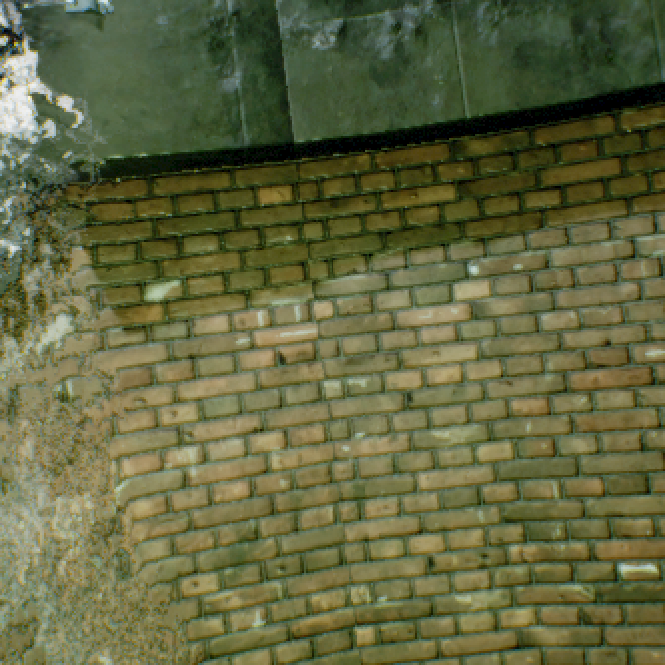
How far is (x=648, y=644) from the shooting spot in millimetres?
2875

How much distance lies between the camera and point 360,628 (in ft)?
9.93

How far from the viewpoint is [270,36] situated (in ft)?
8.17

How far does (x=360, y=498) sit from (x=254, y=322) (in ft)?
3.03

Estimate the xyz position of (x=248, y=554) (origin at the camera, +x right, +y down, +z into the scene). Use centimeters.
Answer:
(-36, 95, 294)

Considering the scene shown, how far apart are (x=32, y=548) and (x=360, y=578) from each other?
4.53ft

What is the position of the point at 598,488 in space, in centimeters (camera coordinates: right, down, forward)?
(116, 66, 285)

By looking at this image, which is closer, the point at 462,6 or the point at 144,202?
the point at 462,6

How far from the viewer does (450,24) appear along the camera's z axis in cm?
244

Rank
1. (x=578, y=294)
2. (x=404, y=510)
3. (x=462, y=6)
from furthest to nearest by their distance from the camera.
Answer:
(x=404, y=510), (x=578, y=294), (x=462, y=6)

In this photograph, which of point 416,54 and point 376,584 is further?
point 376,584

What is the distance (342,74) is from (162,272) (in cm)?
115

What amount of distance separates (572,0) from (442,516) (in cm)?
224

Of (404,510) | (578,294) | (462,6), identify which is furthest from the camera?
(404,510)

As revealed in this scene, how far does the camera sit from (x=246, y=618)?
2955 mm

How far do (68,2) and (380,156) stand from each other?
55.1 inches

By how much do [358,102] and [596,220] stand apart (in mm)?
1155

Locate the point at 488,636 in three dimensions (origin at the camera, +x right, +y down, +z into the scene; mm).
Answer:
(698, 1327, 3002)

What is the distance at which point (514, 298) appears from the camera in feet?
9.33

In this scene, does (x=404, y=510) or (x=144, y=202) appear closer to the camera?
(x=144, y=202)

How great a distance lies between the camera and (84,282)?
8.97ft

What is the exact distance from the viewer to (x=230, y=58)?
97.4 inches

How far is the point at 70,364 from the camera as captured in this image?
2.73 m
